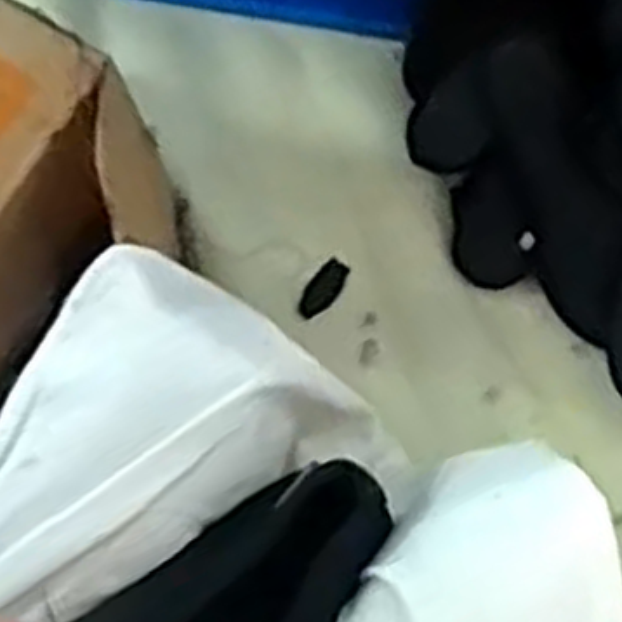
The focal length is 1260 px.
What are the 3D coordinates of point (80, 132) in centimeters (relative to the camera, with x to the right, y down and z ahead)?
(-14.1, -10.9, 78.2)

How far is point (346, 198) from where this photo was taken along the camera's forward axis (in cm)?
105.1

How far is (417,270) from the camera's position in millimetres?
1035

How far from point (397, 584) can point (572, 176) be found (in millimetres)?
477

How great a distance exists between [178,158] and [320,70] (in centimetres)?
14.5

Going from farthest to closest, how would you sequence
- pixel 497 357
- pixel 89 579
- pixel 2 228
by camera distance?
pixel 497 357 → pixel 2 228 → pixel 89 579

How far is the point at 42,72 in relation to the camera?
0.78 m

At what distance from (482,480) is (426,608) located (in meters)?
0.07

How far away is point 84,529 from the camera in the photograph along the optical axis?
0.55 metres

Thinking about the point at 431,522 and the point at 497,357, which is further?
the point at 497,357

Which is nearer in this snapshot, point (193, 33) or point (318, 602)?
point (318, 602)

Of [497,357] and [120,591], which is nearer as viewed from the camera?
[120,591]

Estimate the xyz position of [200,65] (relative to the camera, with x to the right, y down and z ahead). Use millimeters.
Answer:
(-93, -207, 1081)

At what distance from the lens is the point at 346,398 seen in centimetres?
63.6

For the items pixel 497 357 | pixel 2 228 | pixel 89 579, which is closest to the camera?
pixel 89 579

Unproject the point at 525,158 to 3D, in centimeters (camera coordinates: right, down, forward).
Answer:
(16.4, -11.6, 97.0)

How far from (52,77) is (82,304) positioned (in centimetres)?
24.2

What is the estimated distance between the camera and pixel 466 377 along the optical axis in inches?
40.13

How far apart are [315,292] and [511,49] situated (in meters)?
0.24

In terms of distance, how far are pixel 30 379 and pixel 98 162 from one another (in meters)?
0.24

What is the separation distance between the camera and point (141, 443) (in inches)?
22.15

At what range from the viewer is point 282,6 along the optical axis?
3.600 ft

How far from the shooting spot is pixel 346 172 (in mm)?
1057
